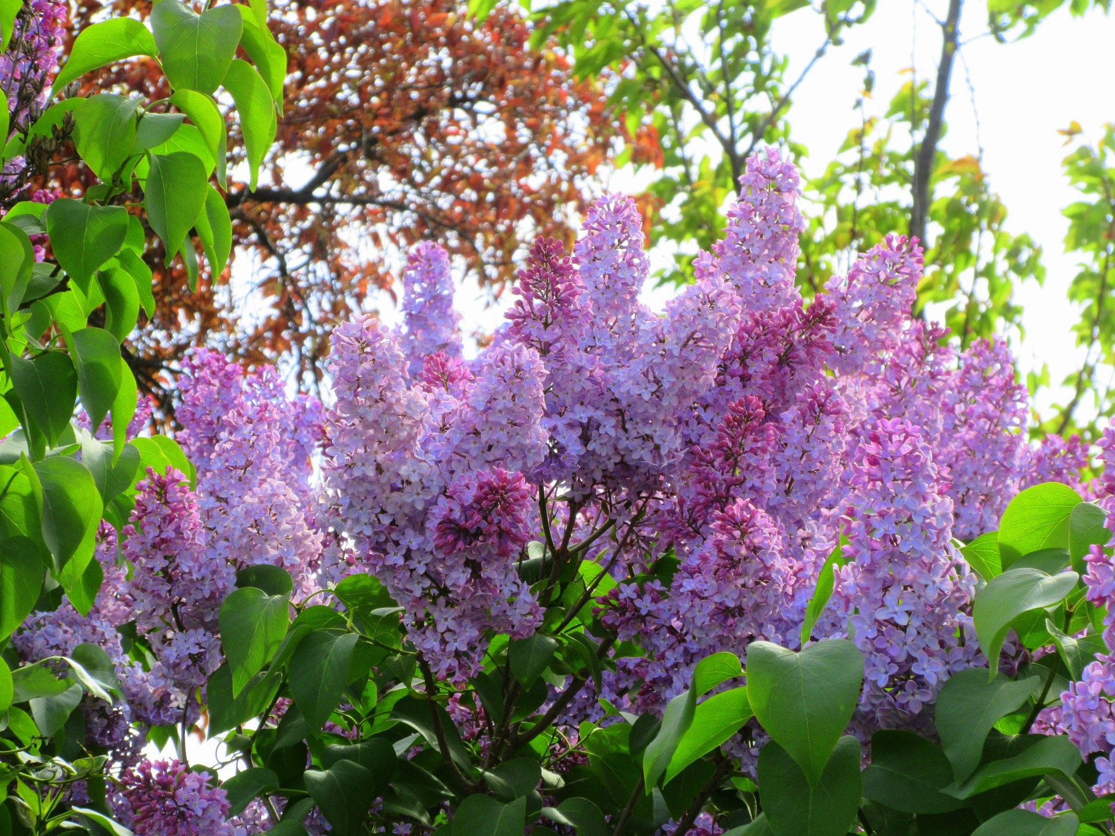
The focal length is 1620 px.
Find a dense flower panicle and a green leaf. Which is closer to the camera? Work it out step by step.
Dense flower panicle: pixel (439, 486), depth ≈ 100.8 cm
Green leaf: pixel (805, 696), depth ≈ 82.6 cm
Comparison: 82.6 < 100.8
Closer: green leaf
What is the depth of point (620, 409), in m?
1.090
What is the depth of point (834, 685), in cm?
82.5
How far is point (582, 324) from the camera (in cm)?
112.9
